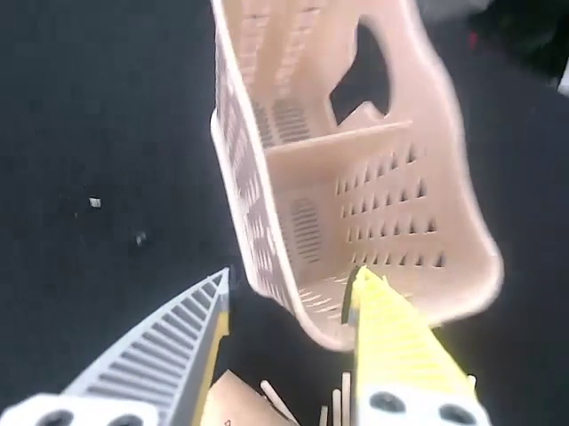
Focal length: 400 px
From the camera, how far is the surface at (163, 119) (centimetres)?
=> I'd say 27.0 centimetres.
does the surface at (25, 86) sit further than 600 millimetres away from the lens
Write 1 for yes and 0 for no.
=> 0
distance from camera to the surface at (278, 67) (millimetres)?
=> That's 257 millimetres.
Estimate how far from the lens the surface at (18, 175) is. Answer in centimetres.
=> Estimated at 25.4 centimetres.
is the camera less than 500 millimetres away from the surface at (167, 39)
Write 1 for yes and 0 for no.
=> 1
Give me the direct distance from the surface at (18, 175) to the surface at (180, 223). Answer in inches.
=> Around 4.1 inches, point to point.
